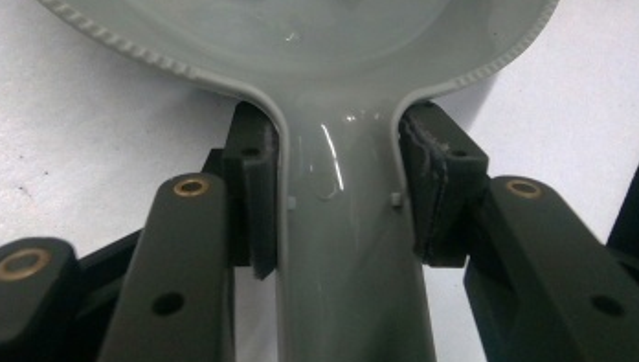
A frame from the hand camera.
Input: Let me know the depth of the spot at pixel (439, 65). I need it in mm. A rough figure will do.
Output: 105 millimeters.
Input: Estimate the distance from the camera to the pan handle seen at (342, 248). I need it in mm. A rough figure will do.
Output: 81 millimeters.
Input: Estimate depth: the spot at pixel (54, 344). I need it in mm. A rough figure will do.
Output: 50 millimeters.
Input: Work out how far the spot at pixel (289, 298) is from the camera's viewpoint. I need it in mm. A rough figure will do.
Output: 79 millimeters.
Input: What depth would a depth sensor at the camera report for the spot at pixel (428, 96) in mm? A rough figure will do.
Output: 90 millimeters.
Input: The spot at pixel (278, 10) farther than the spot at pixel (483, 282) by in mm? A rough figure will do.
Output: 43 millimeters.
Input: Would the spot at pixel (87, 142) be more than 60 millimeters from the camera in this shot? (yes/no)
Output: Yes.
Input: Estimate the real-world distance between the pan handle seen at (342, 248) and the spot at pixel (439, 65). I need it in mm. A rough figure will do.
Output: 57 millimeters.
